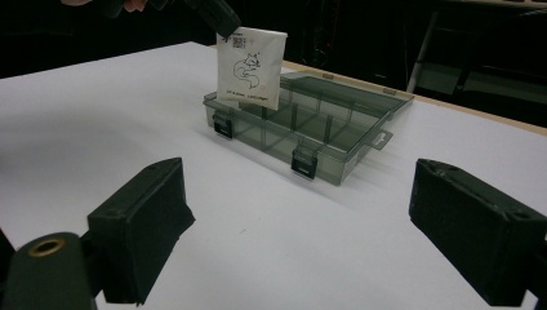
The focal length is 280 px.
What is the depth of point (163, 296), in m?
0.18
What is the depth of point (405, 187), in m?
0.29
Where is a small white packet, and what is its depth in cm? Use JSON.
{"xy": [250, 67], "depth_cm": 31.4}
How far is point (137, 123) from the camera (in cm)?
37.6
